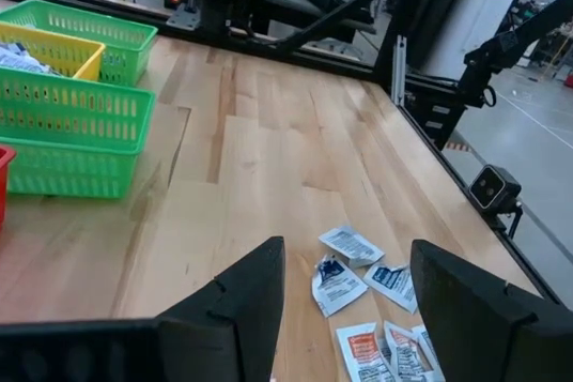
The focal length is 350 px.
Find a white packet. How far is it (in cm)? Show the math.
Location: (340, 286)
Edge pixels: (315, 270), (347, 303)
Span in the image = √((347 − 315)² + (303 − 270)²) = 46 px
Actual span ≈ 3.7 cm
Distance from the camera = focal length × actual span / span in the image = 350 × 3.7 / 46 = 28.2 cm
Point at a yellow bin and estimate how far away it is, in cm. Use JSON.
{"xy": [68, 54], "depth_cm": 38.5}
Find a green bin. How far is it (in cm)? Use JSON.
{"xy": [128, 37], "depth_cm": 47.6}
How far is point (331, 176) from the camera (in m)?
0.412
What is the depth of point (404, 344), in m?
0.250
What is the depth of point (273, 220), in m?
0.323
